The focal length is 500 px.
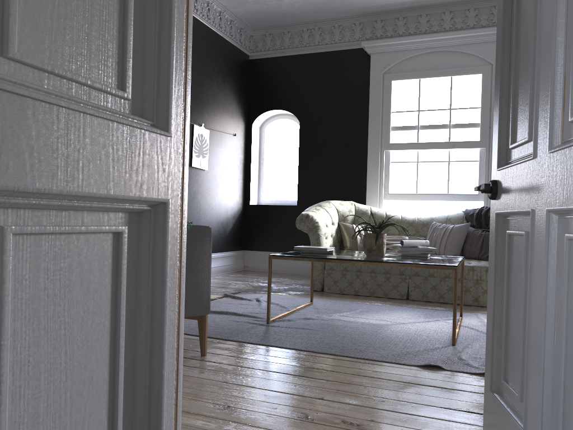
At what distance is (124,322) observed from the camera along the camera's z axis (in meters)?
1.15

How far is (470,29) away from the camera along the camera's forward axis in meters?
6.84

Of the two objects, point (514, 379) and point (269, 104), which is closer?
point (514, 379)

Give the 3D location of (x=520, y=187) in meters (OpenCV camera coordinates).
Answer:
(0.78, -0.12, 1.65)

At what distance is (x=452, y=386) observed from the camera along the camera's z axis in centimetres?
261

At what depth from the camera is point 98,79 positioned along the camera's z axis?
1066 mm

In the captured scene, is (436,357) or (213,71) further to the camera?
(213,71)

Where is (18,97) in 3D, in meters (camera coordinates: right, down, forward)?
(-0.45, -0.22, 0.84)

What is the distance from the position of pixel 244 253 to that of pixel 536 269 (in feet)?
22.4

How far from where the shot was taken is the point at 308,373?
275 centimetres

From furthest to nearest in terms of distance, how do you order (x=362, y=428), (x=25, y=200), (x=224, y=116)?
(x=224, y=116)
(x=362, y=428)
(x=25, y=200)

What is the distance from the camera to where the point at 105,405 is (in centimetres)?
112

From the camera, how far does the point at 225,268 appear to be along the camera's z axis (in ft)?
24.8

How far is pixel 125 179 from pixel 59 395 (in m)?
0.46

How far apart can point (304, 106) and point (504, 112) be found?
20.0ft

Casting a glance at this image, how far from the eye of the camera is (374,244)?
4021 mm

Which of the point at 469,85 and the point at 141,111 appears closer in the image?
the point at 141,111

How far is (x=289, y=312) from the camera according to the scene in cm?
441

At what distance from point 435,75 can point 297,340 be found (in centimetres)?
493

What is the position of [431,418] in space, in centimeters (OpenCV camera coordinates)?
(64, 85, 218)

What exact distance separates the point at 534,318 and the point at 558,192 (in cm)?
39

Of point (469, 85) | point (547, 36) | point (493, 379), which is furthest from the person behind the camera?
point (469, 85)

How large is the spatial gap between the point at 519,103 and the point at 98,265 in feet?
4.89
